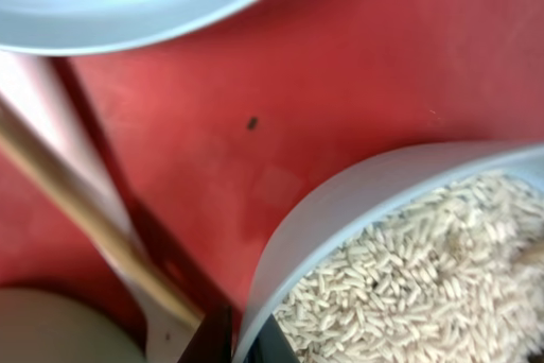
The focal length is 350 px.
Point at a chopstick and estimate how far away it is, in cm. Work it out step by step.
Position in the image: (1, 127)
Edge pixels: (39, 187), (62, 165)
Apparent span = √((62 - 39)² + (187 - 165)²) = 32 px
True span ≈ 1.0 cm
Distance from the camera = focal length · true span / apparent span = 350 · 1.0 / 32 = 10.9 cm
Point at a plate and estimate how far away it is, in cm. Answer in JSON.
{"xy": [36, 27], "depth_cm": 8.7}
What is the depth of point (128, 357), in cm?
11.9
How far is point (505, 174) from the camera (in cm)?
9.8
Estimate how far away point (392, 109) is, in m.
0.093
